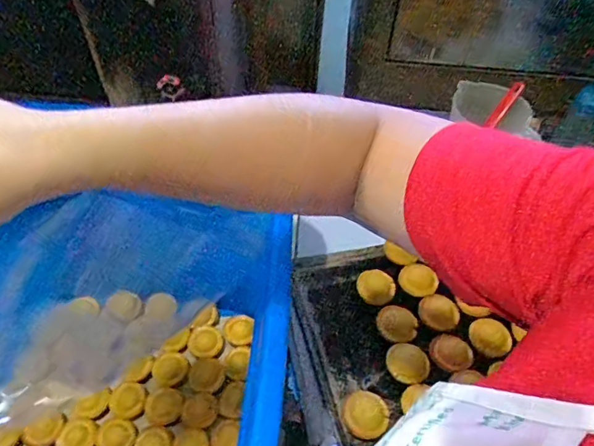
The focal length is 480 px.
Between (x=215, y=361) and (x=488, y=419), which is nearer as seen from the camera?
(x=488, y=419)

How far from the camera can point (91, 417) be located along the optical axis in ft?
2.718

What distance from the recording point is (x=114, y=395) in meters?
0.852

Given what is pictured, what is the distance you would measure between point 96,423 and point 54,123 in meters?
0.686

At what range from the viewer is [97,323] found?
0.917 metres

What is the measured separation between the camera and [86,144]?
0.310 m

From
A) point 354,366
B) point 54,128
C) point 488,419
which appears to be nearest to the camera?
point 488,419

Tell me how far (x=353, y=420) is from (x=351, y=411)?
12 mm

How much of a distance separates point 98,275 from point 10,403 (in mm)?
256

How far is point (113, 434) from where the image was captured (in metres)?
0.815

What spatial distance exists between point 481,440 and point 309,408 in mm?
498

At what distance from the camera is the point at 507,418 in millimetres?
238

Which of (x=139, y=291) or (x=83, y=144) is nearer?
(x=83, y=144)

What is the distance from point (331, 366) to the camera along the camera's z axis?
742 millimetres

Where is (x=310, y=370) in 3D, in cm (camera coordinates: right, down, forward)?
(2.0, 22.4, 73.4)

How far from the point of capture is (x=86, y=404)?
844mm

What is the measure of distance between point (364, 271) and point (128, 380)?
46.5 centimetres

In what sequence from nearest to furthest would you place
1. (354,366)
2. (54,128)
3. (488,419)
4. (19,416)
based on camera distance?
(488,419) < (54,128) < (354,366) < (19,416)

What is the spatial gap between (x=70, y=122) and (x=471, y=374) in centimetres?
64.1

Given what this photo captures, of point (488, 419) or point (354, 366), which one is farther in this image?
point (354, 366)

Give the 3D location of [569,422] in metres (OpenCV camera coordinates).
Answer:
(0.120, 0.088, 0.213)

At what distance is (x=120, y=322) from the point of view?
0.928m

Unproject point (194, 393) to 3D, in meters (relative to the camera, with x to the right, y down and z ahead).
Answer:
(-0.181, 0.300, 0.850)
